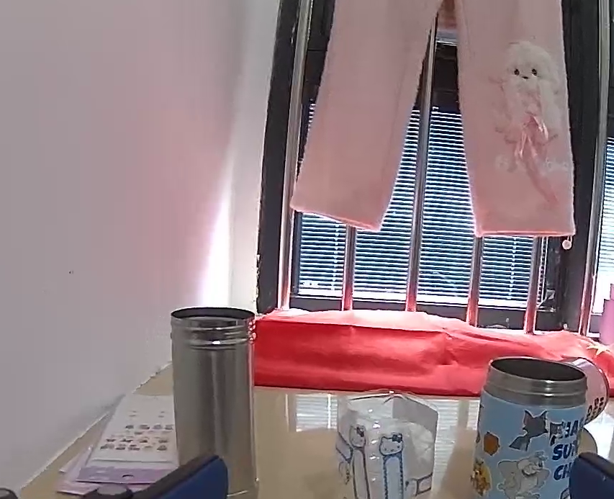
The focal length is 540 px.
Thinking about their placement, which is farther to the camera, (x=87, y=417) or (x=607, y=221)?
(x=607, y=221)

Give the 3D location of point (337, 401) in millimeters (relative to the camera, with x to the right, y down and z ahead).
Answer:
(36, 185, 639)

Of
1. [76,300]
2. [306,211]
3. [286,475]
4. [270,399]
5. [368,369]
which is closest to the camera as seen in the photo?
[286,475]

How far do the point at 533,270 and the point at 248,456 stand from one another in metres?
0.868

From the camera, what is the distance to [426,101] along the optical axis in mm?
1055

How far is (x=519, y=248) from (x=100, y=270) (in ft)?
2.946

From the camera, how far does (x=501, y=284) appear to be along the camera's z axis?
1132 mm

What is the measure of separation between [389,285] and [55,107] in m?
0.824

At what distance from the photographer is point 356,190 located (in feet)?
3.203

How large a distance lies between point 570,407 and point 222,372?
0.243 m

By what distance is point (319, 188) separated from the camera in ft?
3.289

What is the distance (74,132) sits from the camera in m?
0.478

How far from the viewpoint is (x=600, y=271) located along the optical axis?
1.112 metres

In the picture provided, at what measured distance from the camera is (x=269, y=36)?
3.803ft

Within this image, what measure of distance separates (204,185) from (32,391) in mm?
598

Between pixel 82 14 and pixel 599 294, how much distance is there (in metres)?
1.149

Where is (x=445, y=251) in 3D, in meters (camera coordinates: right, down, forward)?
(0.290, 0.002, 1.110)

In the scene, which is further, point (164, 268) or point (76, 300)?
point (164, 268)

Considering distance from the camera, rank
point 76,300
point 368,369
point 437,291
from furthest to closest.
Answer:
point 437,291 → point 368,369 → point 76,300

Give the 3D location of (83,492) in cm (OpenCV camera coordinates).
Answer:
(-18.7, 18.3, 37.3)

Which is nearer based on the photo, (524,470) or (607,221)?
(524,470)

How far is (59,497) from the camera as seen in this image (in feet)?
1.197

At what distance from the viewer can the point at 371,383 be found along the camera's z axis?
27.28 inches
